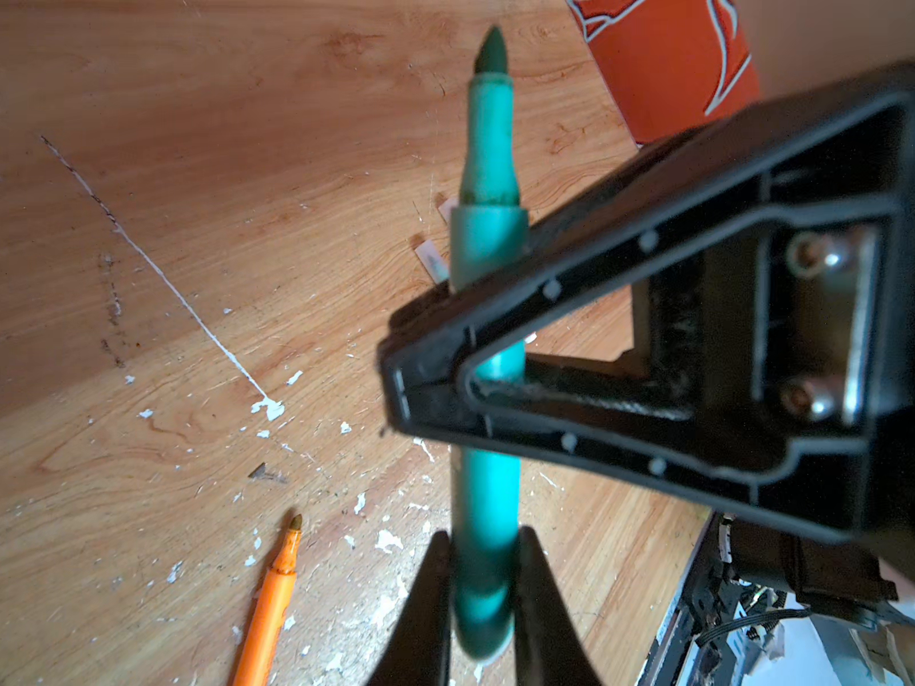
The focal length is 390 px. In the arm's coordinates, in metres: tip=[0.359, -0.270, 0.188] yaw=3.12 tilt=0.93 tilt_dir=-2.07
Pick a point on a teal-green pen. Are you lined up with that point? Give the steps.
Teal-green pen: pixel (487, 218)
Going straight down, the gripper lands at: (472, 552)
Gap right in the picture: about -0.023 m, after correcting for the viewing angle (in raw pixels, the point is right of the landing spot)
Gap up in the picture: about 0.056 m
Picture right, in the arm's axes = (cos(yaw), sin(yaw)) = (cos(3.12), sin(3.12)) = (-1.000, 0.022)
Picture up, in the arm's axes = (-sin(yaw), cos(yaw)) = (-0.022, -1.000)
Move = gap right * picture right + gap up * picture up = -0.023 * (-1.000, 0.022) + 0.056 * (-0.022, -1.000) = (0.022, -0.057) m
Goal = tip + move = (0.359, -0.270) + (0.022, -0.057) = (0.381, -0.327) m
Length of the move = sqrt(0.022^2 + (-0.057)^2) = 0.061 m
Lined up (within 0.02 m)? 0.061 >= 0.02, so no
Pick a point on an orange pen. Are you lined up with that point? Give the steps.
Orange pen: pixel (258, 651)
Going straight down, the gripper lands at: (472, 552)
Gap right in the picture: about -0.025 m
Gap up in the picture: about -0.063 m
Picture right, in the arm's axes = (cos(yaw), sin(yaw)) = (cos(3.12), sin(3.12)) = (-1.000, 0.022)
Picture up, in the arm's axes = (-sin(yaw), cos(yaw)) = (-0.022, -1.000)
Move = gap right * picture right + gap up * picture up = -0.025 * (-1.000, 0.022) + (-0.063) * (-0.022, -1.000) = (0.026, 0.062) m
Goal = tip + move = (0.359, -0.270) + (0.026, 0.062) = (0.385, -0.208) m
Length of the move = sqrt(0.026^2 + 0.062^2) = 0.067 m
Lined up (within 0.02 m)? 0.067 >= 0.02, so no
